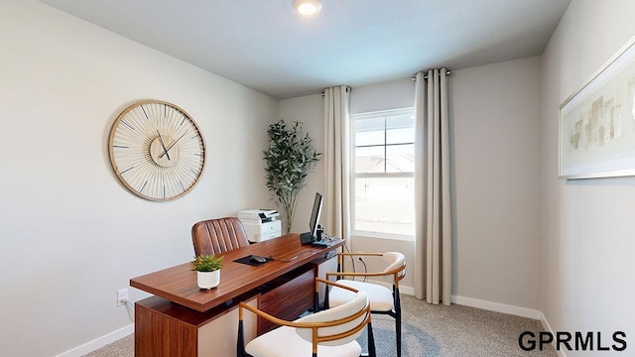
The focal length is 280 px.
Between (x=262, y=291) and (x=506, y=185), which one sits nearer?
(x=262, y=291)

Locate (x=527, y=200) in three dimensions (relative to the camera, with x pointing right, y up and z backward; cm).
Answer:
(204, -22, -275)

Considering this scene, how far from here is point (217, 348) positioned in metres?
1.39

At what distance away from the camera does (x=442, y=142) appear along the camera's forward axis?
304cm

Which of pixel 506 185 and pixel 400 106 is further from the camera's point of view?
pixel 400 106

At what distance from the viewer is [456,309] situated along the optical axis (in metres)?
2.90

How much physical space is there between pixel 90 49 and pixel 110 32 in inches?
9.2

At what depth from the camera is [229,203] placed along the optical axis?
3475mm

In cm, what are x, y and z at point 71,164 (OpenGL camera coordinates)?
(-184, 11, -212)

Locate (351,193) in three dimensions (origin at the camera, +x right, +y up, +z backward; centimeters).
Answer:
(45, -20, -373)

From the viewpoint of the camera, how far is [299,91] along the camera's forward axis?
390 cm

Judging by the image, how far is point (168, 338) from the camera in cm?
137

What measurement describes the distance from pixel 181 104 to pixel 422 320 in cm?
319

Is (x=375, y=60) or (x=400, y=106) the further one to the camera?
(x=400, y=106)

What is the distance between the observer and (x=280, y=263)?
1880 millimetres

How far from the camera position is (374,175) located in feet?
12.0

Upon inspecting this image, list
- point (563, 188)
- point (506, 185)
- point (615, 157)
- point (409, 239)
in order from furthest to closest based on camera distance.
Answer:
point (409, 239) → point (506, 185) → point (563, 188) → point (615, 157)

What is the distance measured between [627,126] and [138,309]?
2.49 m

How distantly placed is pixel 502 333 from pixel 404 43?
2.68 meters

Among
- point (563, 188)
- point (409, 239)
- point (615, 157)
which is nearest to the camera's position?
point (615, 157)

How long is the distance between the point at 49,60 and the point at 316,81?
8.01 feet

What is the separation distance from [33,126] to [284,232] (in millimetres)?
2924

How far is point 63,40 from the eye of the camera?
6.79ft
